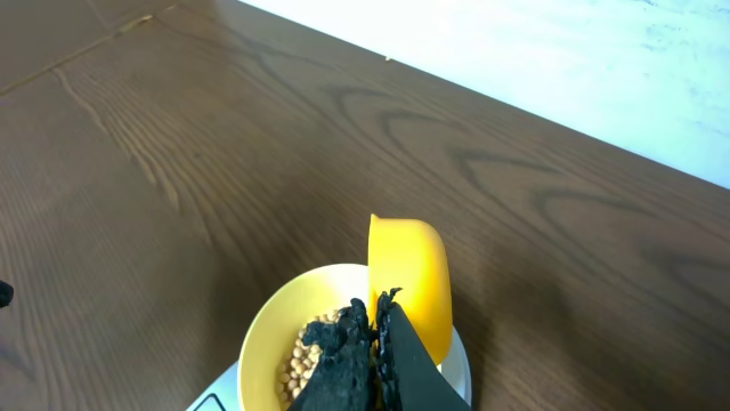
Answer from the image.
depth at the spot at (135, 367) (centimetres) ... 31.7
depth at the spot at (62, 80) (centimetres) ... 64.2
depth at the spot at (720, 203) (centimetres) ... 33.0
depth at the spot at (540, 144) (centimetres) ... 40.1
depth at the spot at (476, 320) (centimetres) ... 30.0
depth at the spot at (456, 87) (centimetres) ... 47.7
